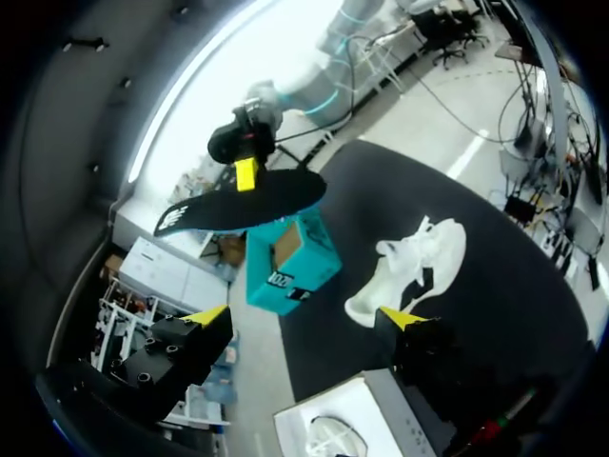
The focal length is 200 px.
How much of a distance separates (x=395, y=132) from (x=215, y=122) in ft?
8.232

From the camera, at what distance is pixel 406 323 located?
7.9 cm

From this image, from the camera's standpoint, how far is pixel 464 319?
260 millimetres

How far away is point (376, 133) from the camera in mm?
2175

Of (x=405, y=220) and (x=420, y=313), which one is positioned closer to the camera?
(x=420, y=313)

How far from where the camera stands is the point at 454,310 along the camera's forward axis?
28.6 cm

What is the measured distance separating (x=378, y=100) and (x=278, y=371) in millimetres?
3804

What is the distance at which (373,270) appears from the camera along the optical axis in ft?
1.612

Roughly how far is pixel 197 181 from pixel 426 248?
3.447 m

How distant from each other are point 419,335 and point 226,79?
3328 mm

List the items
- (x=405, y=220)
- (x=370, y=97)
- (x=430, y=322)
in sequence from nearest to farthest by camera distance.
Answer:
(x=430, y=322) < (x=405, y=220) < (x=370, y=97)

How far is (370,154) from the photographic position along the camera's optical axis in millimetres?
742

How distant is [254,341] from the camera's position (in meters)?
2.008

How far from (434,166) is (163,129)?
11.955 feet

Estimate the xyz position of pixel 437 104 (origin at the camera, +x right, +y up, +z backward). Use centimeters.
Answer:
(148.4, 144.9, -153.3)

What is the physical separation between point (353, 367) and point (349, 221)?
44.3cm

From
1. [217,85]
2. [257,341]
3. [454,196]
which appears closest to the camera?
[454,196]

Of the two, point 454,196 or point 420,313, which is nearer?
point 420,313

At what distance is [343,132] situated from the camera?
113.67 inches

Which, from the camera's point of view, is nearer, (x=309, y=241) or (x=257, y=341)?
(x=309, y=241)

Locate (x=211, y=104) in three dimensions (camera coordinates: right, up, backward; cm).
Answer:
(-138.9, 193.3, -231.4)

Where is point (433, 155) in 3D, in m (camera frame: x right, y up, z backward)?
(1.115, 0.675, -1.387)

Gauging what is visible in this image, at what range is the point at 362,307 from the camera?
0.363 meters
